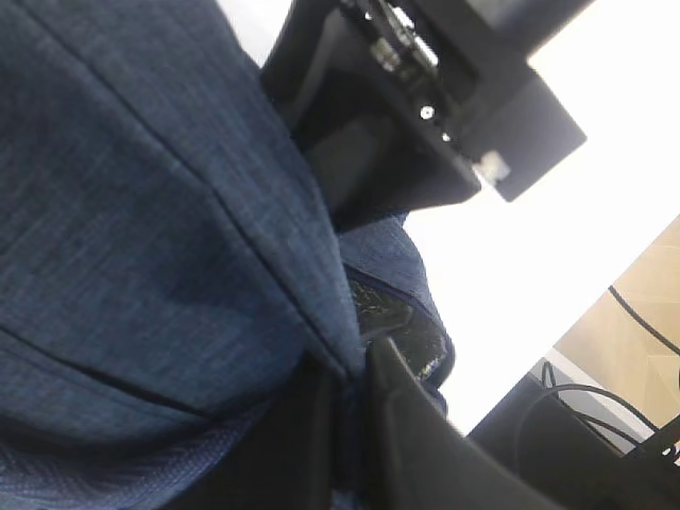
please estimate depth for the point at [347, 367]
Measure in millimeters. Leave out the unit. 100
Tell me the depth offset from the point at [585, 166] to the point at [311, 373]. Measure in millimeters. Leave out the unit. -275
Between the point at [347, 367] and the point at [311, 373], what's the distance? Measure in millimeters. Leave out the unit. 7
